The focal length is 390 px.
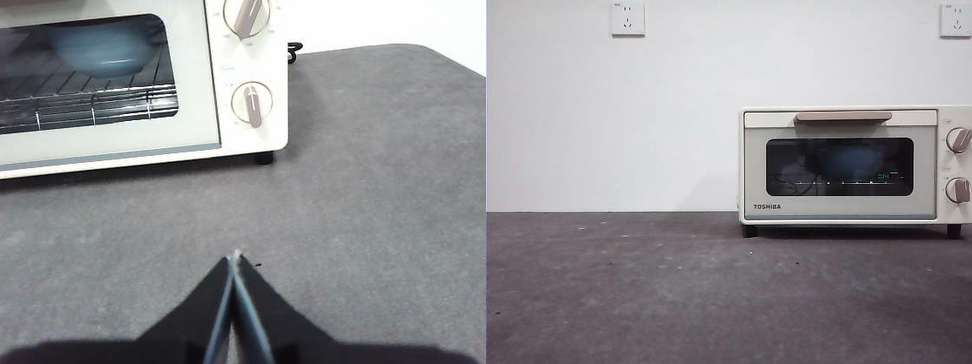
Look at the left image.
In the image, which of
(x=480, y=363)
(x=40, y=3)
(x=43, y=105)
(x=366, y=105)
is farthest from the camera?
(x=366, y=105)

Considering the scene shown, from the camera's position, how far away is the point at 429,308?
25.1cm

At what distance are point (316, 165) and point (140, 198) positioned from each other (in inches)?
7.03

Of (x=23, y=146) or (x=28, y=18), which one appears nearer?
(x=28, y=18)

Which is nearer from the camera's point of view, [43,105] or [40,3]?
[40,3]

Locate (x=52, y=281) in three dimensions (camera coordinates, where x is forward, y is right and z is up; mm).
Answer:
(286, -140, -73)

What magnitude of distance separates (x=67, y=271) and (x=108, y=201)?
89mm

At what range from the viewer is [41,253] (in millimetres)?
312

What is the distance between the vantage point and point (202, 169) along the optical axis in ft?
1.333

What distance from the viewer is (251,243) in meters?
0.310

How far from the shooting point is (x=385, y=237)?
308 mm

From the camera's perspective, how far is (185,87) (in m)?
0.339

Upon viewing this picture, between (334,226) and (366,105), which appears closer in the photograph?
(334,226)

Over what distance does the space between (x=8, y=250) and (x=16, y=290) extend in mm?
51

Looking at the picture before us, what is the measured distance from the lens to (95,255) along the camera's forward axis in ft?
1.005

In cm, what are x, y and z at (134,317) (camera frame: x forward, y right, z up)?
(25.6, -7.1, -8.9)

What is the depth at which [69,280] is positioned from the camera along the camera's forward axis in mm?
287

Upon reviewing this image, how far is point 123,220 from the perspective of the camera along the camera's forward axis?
342 millimetres

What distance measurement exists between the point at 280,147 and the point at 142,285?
0.183 m

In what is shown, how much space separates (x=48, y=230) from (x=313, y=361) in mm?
332

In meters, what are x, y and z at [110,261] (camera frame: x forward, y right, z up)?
(0.300, -0.102, -0.061)

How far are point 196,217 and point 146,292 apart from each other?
0.087 meters

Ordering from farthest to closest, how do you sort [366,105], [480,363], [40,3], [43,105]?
[366,105]
[43,105]
[40,3]
[480,363]
